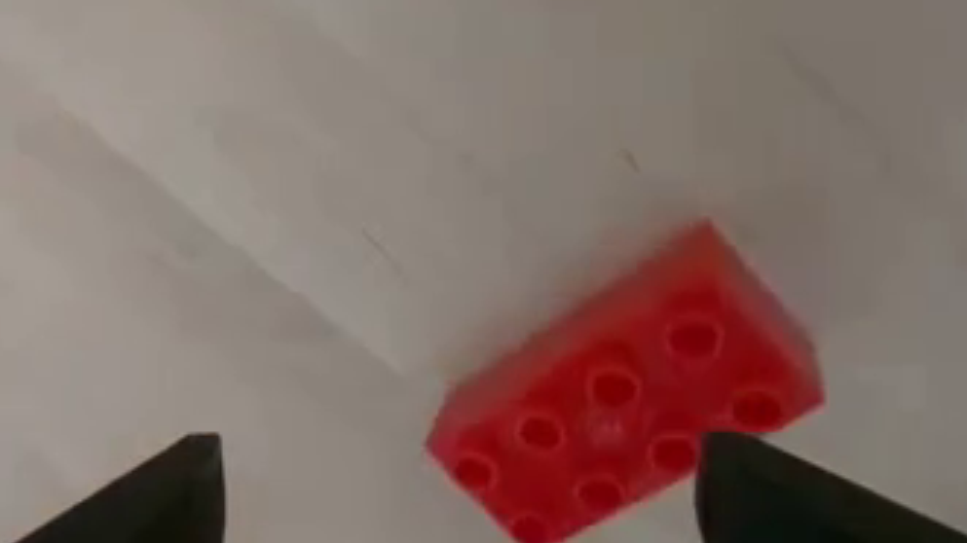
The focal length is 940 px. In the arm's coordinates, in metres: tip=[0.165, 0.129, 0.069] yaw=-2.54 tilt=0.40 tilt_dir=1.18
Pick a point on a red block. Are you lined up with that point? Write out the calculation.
Red block: at (676, 360)
Spot straight below the gripper: (561, 212)
Gap right in the picture ≈ 0.022 m
Gap up in the picture ≈ -0.012 m
Picture right, in the arm's axes = (cos(yaw), sin(yaw)) = (cos(-2.54), sin(-2.54)) = (-0.824, -0.566)
Picture up, in the arm's axes = (-sin(yaw), cos(yaw)) = (0.566, -0.824)
Move = gap right × picture right + gap up × picture up = 0.022 × (-0.824, -0.566) + (-0.012) × (0.566, -0.824) = (-0.025, -0.003) m
New position = tip + move = (0.165, 0.129) + (-0.025, -0.003) = (0.140, 0.126) m
Length of the move = √((-0.025)² + (-0.003)²) = 0.025 m
Lined up (within 0.02 m)? 0.025 ≥ 0.02, so no
